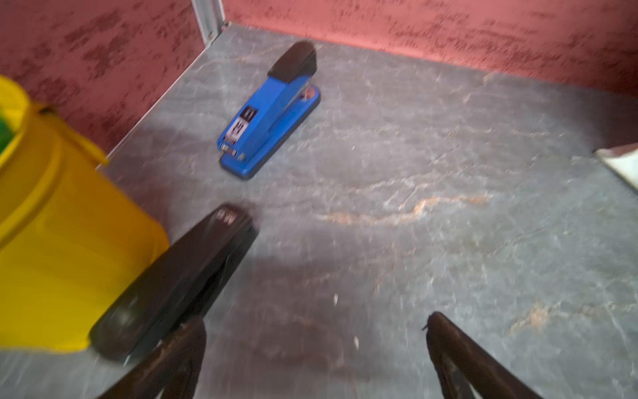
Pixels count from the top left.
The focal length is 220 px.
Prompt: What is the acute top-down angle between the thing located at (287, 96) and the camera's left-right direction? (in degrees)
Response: ~60°

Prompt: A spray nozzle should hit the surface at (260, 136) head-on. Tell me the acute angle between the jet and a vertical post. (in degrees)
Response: ~89°

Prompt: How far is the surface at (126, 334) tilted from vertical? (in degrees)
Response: ~80°

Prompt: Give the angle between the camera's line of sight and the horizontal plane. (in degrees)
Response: ~57°

